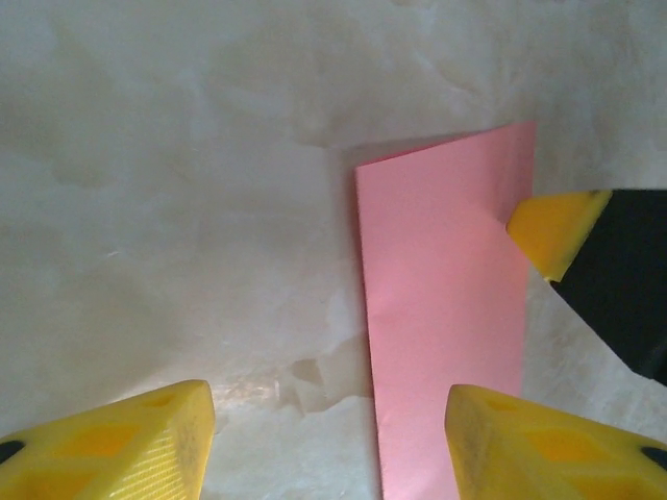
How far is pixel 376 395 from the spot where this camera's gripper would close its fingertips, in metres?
0.063

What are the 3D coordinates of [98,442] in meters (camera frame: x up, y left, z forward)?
(-0.033, 0.040, 0.071)

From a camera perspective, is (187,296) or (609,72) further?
(609,72)

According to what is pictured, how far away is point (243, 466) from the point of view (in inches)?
4.89

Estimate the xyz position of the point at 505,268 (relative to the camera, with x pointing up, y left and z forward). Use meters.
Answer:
(-0.006, -0.079, 0.180)

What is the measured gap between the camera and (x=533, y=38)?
152 millimetres

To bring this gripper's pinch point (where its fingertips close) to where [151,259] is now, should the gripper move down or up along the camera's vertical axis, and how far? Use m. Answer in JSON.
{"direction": "up", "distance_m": 0.033}

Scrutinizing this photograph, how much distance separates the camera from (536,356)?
218mm

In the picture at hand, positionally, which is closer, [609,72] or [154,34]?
[154,34]

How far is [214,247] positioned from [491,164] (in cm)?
11.1

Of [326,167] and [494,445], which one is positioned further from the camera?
[326,167]

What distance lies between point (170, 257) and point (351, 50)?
73mm

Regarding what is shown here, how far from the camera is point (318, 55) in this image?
0.347ft

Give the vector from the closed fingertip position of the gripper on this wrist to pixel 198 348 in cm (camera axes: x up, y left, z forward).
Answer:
(1.0, 3.4, 1.3)

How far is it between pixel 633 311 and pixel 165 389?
13.1cm

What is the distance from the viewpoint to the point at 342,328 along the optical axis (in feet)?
0.438

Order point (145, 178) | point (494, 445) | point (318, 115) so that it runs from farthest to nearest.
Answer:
point (318, 115) > point (145, 178) > point (494, 445)

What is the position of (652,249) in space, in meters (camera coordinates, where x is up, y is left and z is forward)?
(0.001, -0.096, 0.120)

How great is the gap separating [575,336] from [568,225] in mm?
137

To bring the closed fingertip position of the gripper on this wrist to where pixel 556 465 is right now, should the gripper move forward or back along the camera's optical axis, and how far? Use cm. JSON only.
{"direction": "back", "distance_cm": 3.5}

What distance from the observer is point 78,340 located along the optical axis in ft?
0.295

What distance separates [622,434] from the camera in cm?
6.7

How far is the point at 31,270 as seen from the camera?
82 mm

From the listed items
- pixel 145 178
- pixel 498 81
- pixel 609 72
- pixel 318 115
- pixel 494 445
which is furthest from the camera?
pixel 609 72

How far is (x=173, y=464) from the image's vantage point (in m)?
0.072

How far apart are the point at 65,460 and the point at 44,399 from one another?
37 mm

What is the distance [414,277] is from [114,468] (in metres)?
0.111
